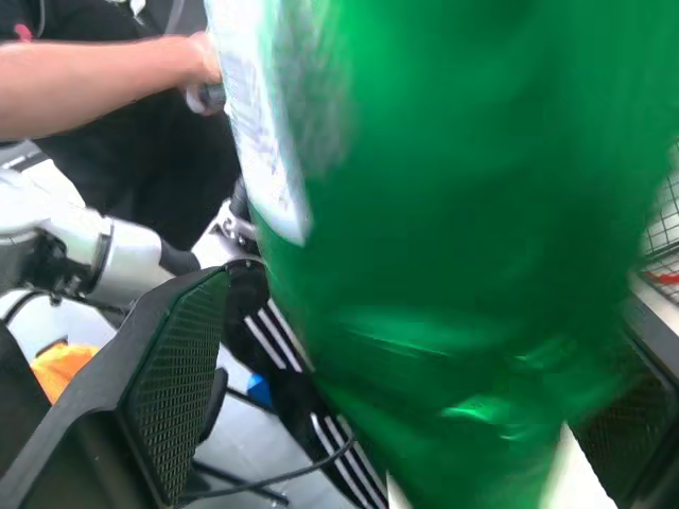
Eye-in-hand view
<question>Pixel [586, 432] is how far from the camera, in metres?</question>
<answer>0.077 m</answer>
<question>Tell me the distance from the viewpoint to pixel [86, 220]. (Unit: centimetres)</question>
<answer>29.6 cm</answer>
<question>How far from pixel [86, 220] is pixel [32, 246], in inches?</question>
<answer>1.6 in</answer>
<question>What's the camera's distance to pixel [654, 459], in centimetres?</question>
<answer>6.2 cm</answer>
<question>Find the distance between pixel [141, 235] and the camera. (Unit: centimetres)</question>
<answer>32.6 cm</answer>
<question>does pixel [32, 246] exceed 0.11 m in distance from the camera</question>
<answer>Yes</answer>
